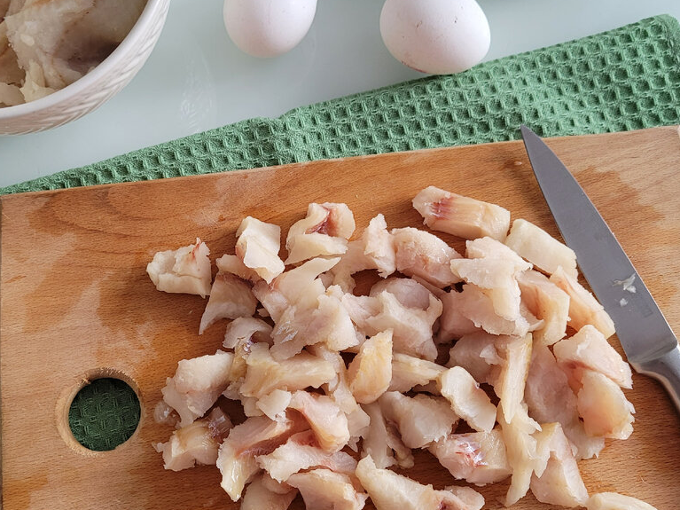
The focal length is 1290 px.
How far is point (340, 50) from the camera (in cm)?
65.3
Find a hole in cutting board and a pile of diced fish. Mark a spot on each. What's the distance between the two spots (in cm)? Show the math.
Hole in cutting board: pixel (104, 414), depth ≈ 58.9 cm
Pile of diced fish: pixel (394, 378), depth ≈ 56.6 cm
Gap across the image ≈ 13.1 cm
Depth gap = 58.9 - 56.6 = 2.3 cm
Total distance = √(gap across the image² + depth gap²) = √(13.1² + 2.3²) = 13.3 cm
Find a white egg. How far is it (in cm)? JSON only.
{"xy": [433, 27], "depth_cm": 59.8}
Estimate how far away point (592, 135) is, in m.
0.61
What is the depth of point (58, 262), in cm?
60.0
